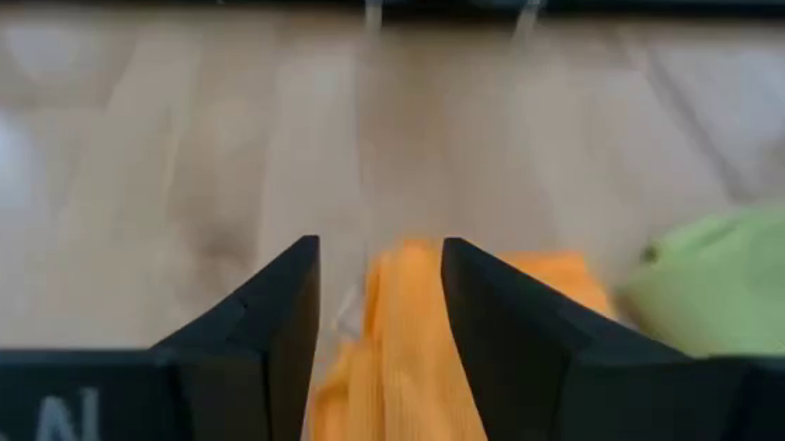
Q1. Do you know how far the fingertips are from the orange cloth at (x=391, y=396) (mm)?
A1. ~57 mm

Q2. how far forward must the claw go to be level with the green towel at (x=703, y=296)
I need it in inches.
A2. ~2.1 in

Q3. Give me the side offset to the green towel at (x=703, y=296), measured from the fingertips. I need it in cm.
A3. right 13.1 cm

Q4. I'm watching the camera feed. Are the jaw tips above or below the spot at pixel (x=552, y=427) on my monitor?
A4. above

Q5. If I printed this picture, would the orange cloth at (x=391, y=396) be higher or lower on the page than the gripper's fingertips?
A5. lower

